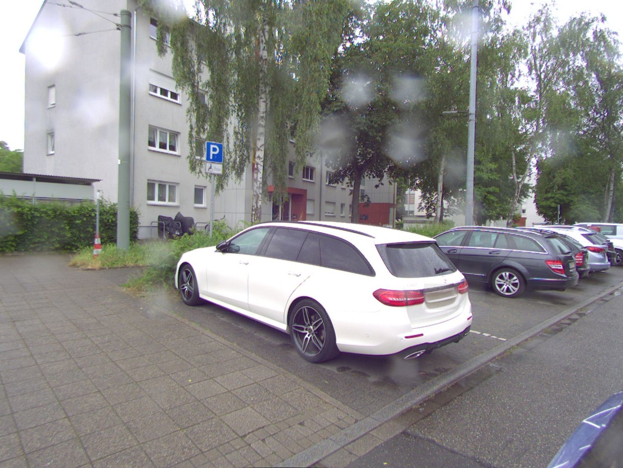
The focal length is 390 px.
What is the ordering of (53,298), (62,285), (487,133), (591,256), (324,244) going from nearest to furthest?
(324,244)
(53,298)
(62,285)
(591,256)
(487,133)

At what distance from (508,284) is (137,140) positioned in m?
16.7

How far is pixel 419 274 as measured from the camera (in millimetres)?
3949

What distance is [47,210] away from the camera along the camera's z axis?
1145cm

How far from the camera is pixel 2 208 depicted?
417 inches

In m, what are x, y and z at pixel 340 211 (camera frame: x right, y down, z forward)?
(2.77, -2.10, 37.28)

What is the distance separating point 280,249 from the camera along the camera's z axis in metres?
4.80

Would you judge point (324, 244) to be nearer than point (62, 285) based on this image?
Yes

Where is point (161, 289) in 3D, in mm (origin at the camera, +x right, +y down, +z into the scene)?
(-2776, 991, 7000)

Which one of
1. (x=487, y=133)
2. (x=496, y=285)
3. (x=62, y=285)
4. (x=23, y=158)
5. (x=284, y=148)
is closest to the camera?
(x=62, y=285)

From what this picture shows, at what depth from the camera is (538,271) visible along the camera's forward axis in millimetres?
8319

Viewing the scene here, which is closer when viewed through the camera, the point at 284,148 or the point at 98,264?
the point at 98,264

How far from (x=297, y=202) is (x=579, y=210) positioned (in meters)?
53.4

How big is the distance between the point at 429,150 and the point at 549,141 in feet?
40.6

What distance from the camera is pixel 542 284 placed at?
27.3 feet

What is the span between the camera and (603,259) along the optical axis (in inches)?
470

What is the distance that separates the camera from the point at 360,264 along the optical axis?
4077 millimetres

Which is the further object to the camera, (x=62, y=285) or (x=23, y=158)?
(x=23, y=158)

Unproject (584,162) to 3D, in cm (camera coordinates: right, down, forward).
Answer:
(2064, -525, 3085)

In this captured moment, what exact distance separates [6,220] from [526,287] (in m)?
13.6

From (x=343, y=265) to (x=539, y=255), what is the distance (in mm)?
6014

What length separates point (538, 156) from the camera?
27.5 meters

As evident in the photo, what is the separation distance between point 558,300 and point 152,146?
1782 centimetres
